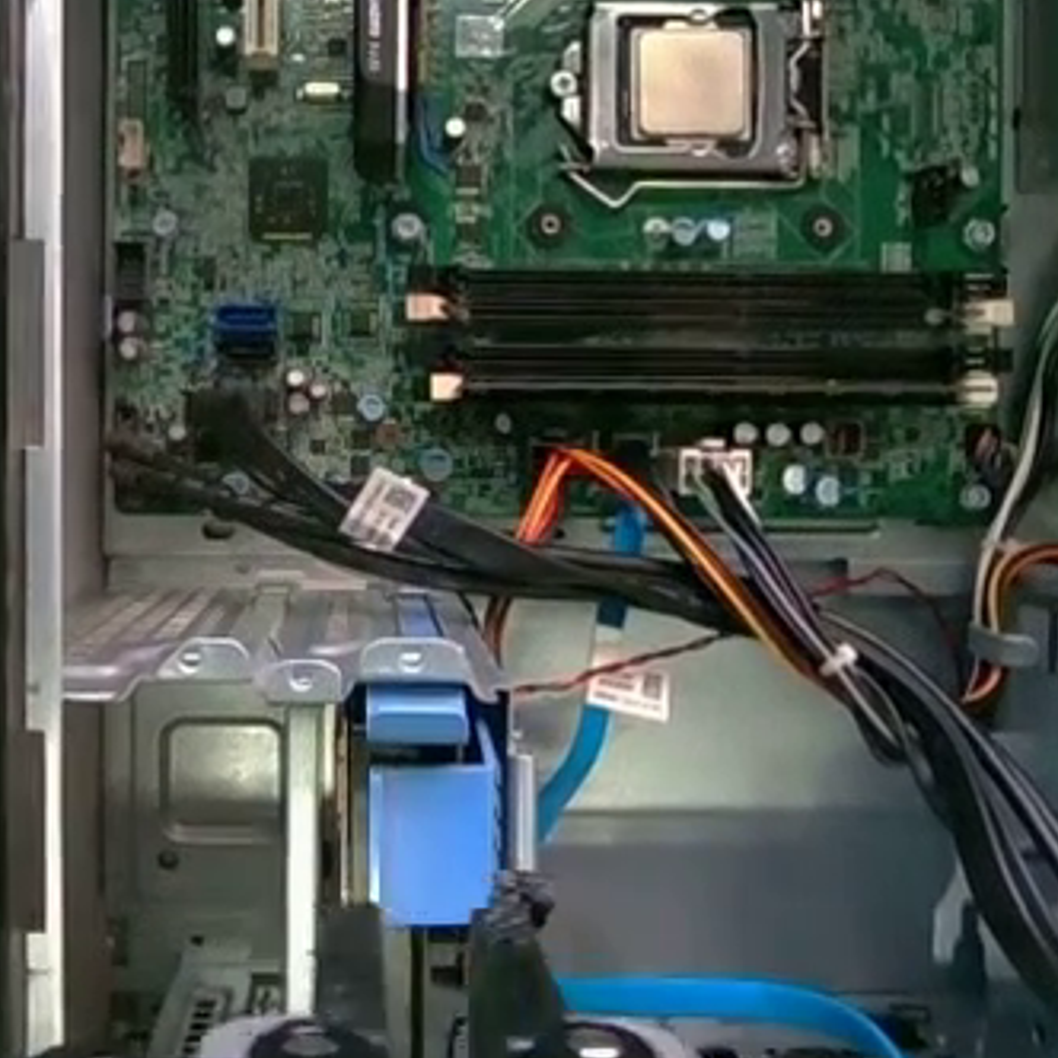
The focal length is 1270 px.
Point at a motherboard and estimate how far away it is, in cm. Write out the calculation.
Pixel: (562, 20)
Opposite edges: (116, 105), (1008, 105)
Size in pixels = 1008 - 116 = 892 px
True size: about 24.4 cm
Distance = focal length * true size / size in pixels = 1270 * 24.4 / 892 = 34.7 cm
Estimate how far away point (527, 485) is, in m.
0.341
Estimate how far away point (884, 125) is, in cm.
34.3
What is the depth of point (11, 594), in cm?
19.2
